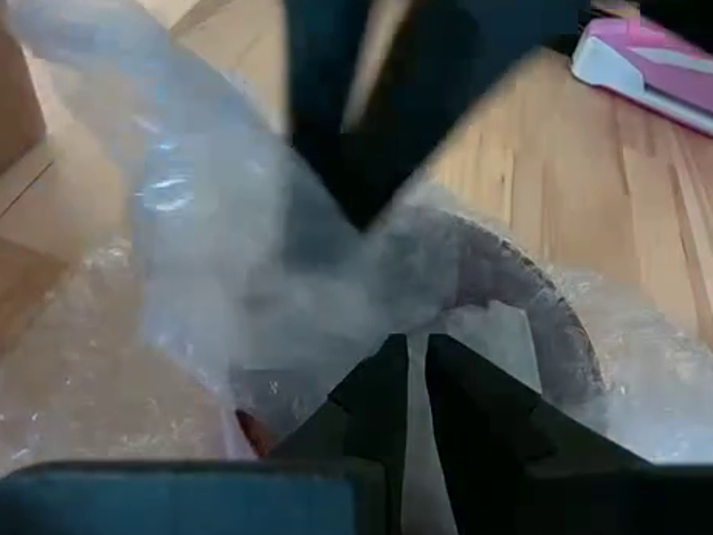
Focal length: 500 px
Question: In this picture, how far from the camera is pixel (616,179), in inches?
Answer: 14.2 inches

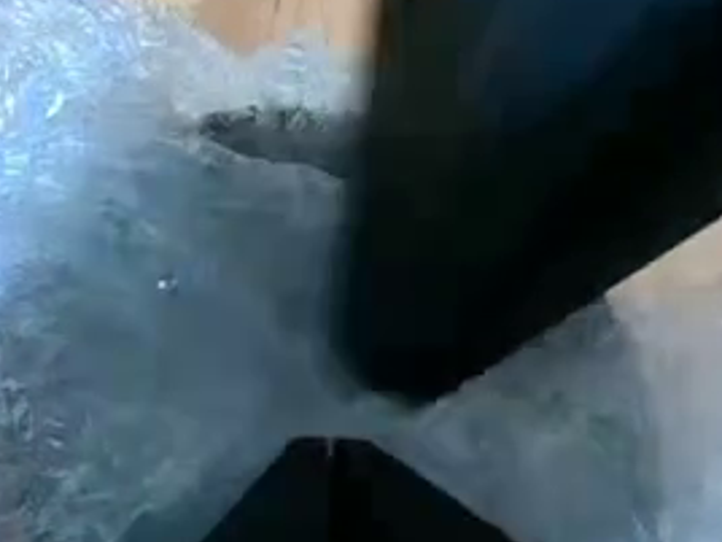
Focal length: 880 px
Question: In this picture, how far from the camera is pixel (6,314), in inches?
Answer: 4.8 inches

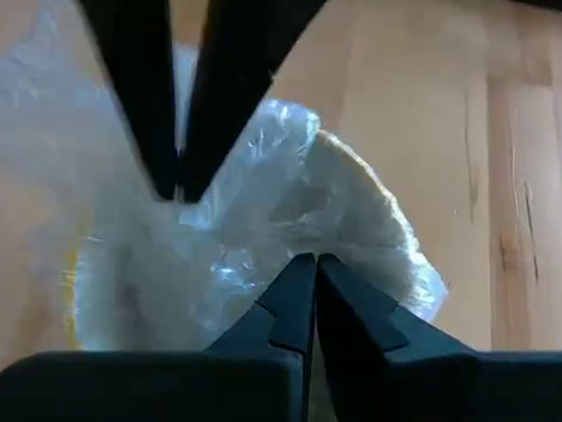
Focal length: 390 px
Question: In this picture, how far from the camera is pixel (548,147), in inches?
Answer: 7.7 inches

